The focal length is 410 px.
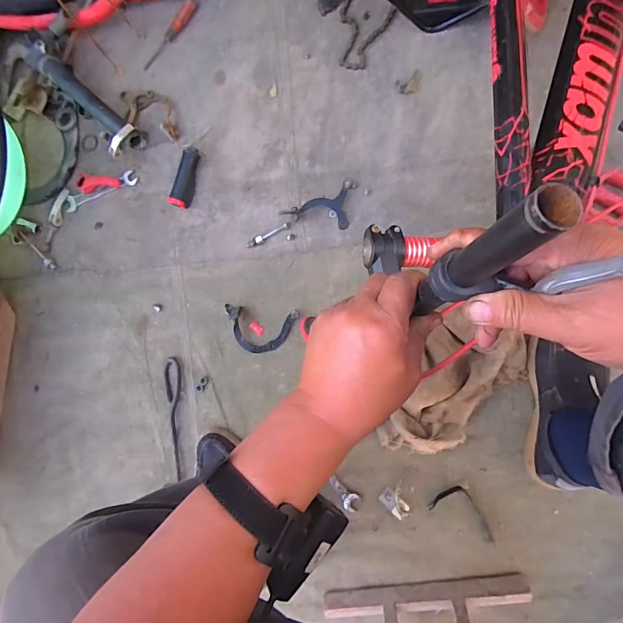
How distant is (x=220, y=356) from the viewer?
0.731 meters

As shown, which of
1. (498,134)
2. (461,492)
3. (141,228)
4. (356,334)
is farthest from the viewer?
(141,228)

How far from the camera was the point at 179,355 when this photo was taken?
0.740 meters

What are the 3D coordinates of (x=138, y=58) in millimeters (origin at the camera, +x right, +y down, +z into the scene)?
(-308, -451, 731)

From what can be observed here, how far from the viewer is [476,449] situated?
25.92 inches

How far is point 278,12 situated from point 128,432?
784mm

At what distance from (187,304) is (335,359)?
516 millimetres

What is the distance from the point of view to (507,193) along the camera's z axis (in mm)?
467

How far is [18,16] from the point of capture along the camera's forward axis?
69.1 centimetres

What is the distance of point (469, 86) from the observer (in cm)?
65.1

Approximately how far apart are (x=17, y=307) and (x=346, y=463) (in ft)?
2.220

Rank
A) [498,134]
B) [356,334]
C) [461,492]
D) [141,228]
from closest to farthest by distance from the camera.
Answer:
[356,334] → [498,134] → [461,492] → [141,228]

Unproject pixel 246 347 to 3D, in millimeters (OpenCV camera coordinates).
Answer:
(-115, 63, 721)

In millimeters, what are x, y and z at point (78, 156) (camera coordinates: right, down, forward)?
(-426, -283, 750)

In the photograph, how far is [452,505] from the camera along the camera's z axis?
2.182 ft

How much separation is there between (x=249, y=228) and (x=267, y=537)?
1.786 ft

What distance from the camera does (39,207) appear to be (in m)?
0.754

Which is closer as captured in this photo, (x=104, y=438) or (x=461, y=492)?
(x=461, y=492)

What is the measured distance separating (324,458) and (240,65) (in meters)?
0.687

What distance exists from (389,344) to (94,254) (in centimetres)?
67.5

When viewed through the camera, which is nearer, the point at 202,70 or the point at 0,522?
the point at 202,70

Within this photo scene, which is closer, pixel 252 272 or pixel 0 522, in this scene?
pixel 252 272

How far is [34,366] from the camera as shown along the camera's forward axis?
78.6 centimetres
